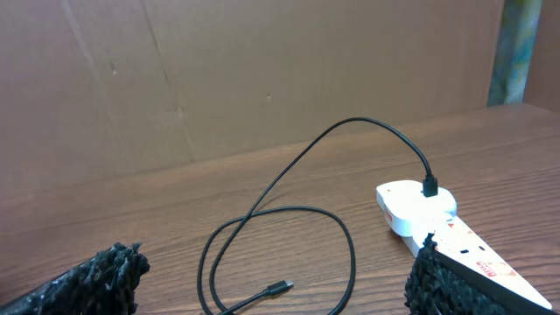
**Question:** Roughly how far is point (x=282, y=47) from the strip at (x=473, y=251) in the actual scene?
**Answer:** The distance is about 45.5 centimetres.

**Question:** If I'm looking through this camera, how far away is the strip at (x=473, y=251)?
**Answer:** It's about 26.7 centimetres away.

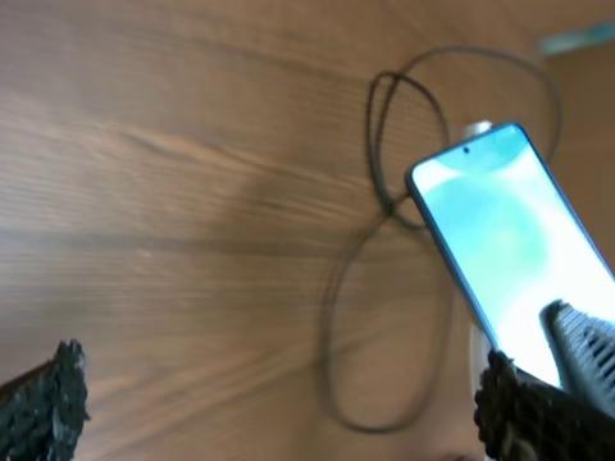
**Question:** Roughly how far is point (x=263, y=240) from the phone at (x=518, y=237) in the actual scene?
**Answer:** The distance is about 19.6 centimetres.

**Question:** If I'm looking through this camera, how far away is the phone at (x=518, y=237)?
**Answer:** It's about 22.2 centimetres away.

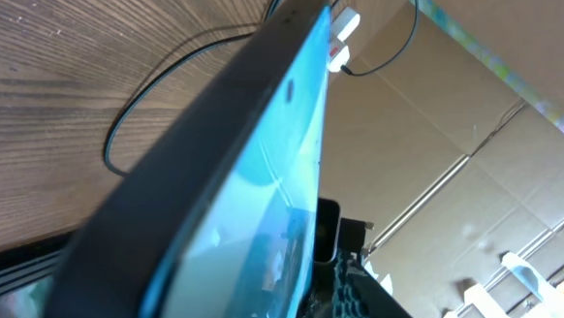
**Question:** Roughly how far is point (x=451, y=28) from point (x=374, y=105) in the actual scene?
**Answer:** The distance is about 29.8 centimetres.

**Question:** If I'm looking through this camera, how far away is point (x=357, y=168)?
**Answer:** It's about 95.9 centimetres away.

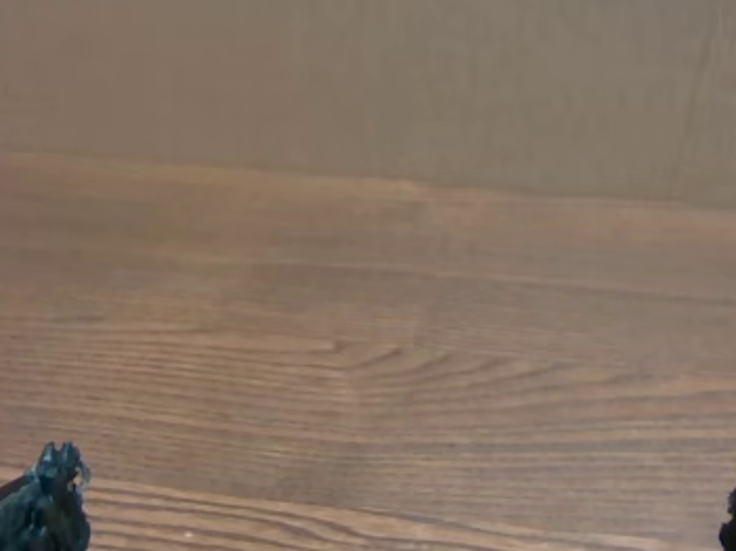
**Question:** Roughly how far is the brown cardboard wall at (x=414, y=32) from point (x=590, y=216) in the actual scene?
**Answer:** The distance is about 21.5 centimetres.

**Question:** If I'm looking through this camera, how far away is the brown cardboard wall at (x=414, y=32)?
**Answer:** It's about 56.6 centimetres away.

